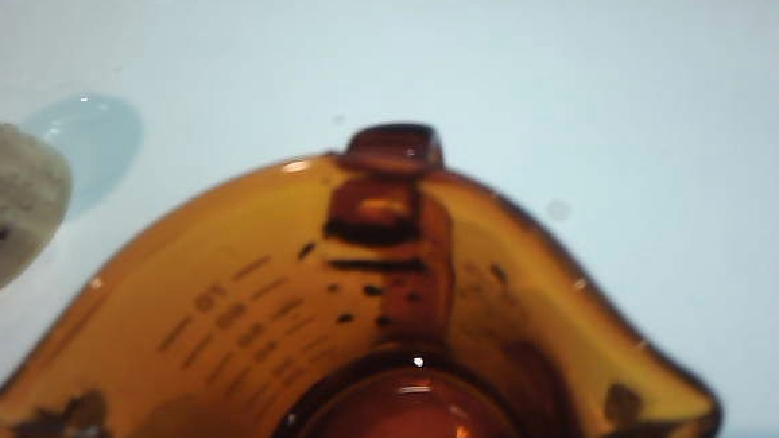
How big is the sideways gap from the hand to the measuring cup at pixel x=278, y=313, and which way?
0.4 in to the left

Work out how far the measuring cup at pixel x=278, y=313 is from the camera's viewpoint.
3.3 in

